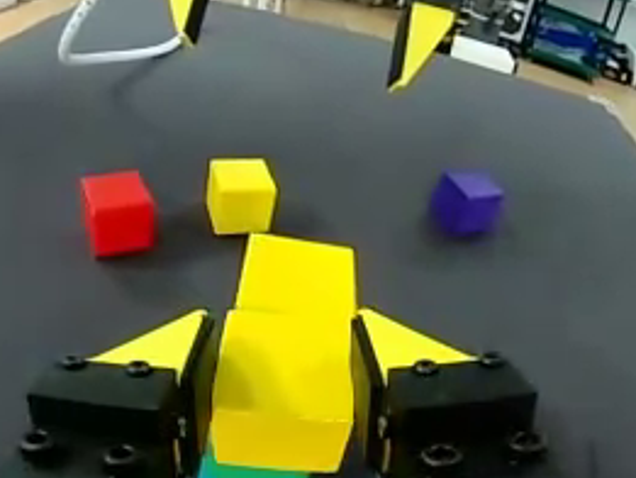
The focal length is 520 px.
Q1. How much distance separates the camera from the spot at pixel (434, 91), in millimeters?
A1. It's about 504mm away.

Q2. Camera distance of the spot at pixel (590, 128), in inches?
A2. Maybe 20.4in.

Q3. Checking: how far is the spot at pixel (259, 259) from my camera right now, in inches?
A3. About 5.5in.

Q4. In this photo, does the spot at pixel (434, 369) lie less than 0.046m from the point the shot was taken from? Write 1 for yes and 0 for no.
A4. 0

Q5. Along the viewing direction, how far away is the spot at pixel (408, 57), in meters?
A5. 0.192m, roughly.

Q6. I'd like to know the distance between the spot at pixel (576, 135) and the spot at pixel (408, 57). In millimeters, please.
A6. Close to 384mm.

